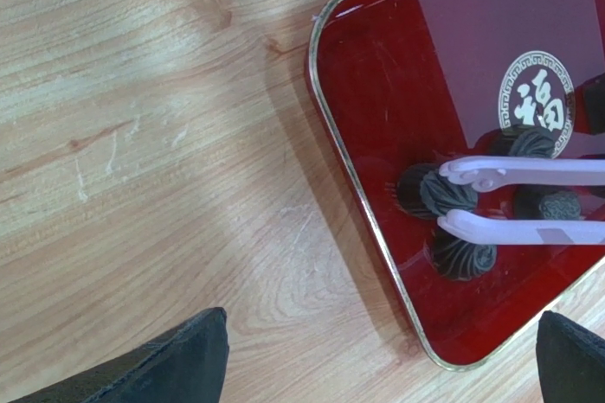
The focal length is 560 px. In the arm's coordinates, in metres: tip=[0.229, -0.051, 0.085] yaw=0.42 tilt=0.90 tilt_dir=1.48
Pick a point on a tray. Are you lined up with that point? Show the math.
Tray: pixel (447, 57)
Where the gripper would land if lowered vertically: (272, 283)
Offset right in the picture ~ 0.081 m
Offset up in the picture ~ 0.094 m
Picture right, in the arm's axes = (cos(yaw), sin(yaw)) = (cos(0.42), sin(0.42)) = (0.913, 0.408)
Picture up, in the arm's axes = (-sin(yaw), cos(yaw)) = (-0.408, 0.913)
Move = offset right * picture right + offset up * picture up = 0.081 * (0.913, 0.408) + 0.094 * (-0.408, 0.913) = (0.036, 0.119) m
Target = tip + move = (0.229, -0.051) + (0.036, 0.119) = (0.265, 0.068) m
Length of the move = sqrt(0.036**2 + 0.119**2) = 0.124 m
Lined up (within 0.02 m)? 0.124 >= 0.02, so no
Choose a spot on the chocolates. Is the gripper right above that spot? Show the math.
Chocolates: pixel (421, 189)
Where the gripper would land if lowered vertically: (272, 283)
Offset right in the picture ~ 0.059 m
Offset up in the picture ~ 0.036 m
Picture right, in the arm's axes = (cos(yaw), sin(yaw)) = (cos(0.42), sin(0.42)) = (0.913, 0.408)
Picture up, in the arm's axes = (-sin(yaw), cos(yaw)) = (-0.408, 0.913)
Move = offset right * picture right + offset up * picture up = 0.059 * (0.913, 0.408) + 0.036 * (-0.408, 0.913) = (0.039, 0.057) m
Target = tip + move = (0.229, -0.051) + (0.039, 0.057) = (0.268, 0.006) m
Length of the move = sqrt(0.039**2 + 0.057**2) = 0.069 m
Lined up (within 0.02 m)? 0.069 >= 0.02, so no
